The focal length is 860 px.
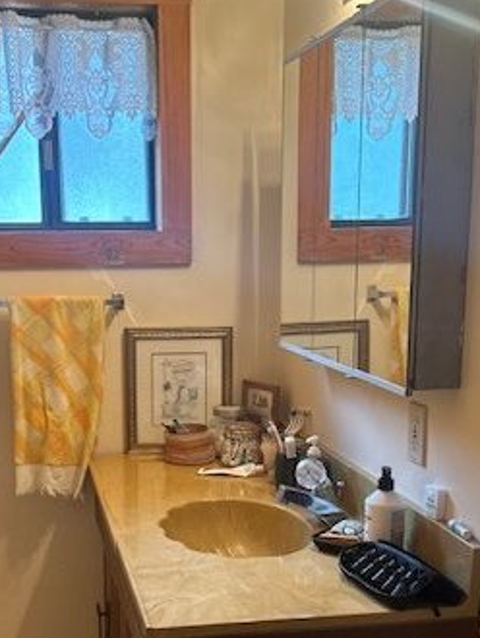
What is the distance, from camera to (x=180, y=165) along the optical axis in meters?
2.51

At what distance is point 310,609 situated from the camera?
1.43 metres

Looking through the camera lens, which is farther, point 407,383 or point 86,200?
point 86,200

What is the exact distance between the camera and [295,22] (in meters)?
2.47

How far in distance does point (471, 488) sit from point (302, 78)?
1.18 metres

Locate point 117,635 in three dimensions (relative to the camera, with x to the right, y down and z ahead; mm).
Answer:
(-318, 820, 2141)

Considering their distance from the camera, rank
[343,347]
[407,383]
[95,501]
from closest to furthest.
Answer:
[407,383], [343,347], [95,501]

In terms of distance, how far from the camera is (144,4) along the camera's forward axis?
2460 millimetres

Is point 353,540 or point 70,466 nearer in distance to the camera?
point 353,540

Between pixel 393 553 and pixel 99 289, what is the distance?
4.11ft

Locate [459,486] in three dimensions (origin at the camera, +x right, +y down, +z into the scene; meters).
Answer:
(0.40, 0.30, 1.55)

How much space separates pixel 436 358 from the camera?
1.54 metres

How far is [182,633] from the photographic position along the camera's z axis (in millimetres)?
1349

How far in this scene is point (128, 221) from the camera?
2.56 meters

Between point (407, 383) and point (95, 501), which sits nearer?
point (407, 383)

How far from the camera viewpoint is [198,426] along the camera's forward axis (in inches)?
98.3

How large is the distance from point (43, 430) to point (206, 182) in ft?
2.81

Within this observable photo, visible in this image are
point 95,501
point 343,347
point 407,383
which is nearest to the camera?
point 407,383

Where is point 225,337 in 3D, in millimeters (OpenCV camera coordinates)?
(-45, 58, 2597)

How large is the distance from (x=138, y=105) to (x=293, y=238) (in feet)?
1.91

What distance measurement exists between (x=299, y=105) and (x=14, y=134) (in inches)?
31.5

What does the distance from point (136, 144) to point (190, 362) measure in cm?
65

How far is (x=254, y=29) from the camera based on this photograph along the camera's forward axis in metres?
2.56
